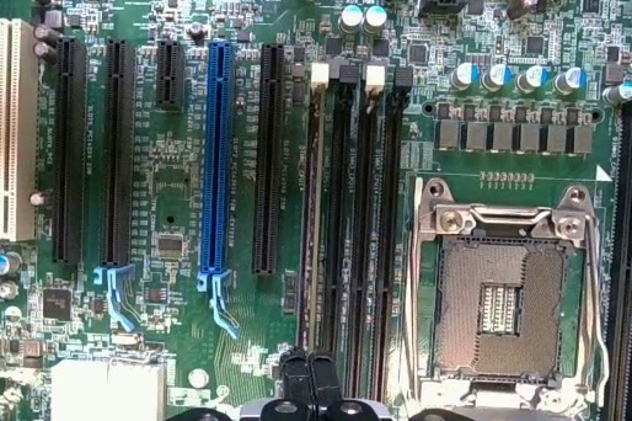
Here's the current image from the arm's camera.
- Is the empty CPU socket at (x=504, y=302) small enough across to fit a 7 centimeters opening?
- Yep
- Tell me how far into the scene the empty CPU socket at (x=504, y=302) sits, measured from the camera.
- 19.3 centimeters
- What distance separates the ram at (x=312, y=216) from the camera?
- 19.4 centimeters
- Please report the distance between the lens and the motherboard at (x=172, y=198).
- 19.9 centimeters
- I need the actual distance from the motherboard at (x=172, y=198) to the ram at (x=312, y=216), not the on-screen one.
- 5.8 centimeters
